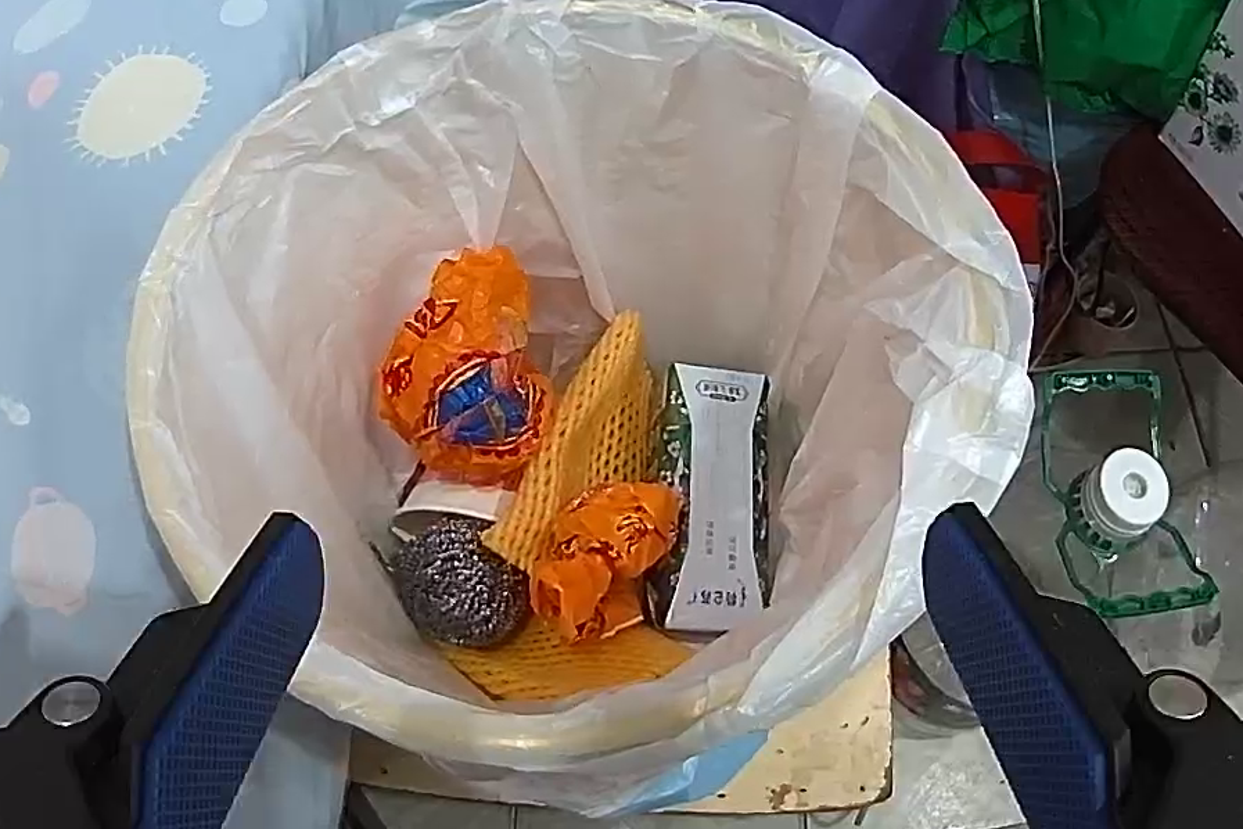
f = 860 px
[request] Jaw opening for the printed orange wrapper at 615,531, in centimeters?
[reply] 3.8 centimeters.
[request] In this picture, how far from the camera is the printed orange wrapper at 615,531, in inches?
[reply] 12.2 inches.
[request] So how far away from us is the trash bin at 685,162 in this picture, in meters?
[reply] 0.334 meters.
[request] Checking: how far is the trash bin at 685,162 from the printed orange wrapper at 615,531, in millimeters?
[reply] 144 millimeters.
